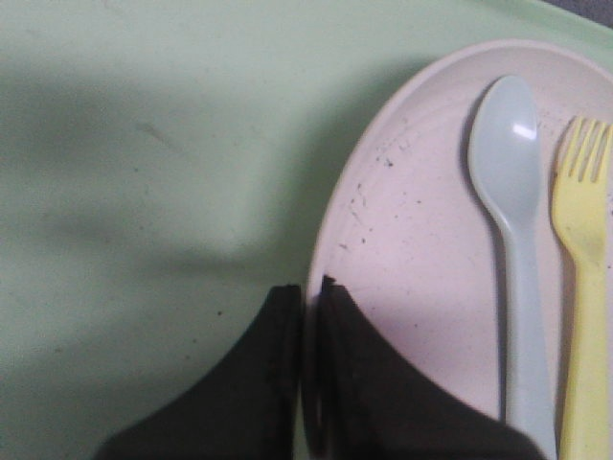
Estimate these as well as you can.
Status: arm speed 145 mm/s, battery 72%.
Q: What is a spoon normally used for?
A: Scooping and eating food.
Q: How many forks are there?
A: There is one fork.
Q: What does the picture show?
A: A pale pink plate holding a light blue spoon and a yellow fork sits on a greenish surface, with dark gripper tips at the bottom edge.
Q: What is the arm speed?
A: The arm speed is 145 mm/s.
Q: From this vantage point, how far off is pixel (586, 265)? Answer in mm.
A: 195 mm
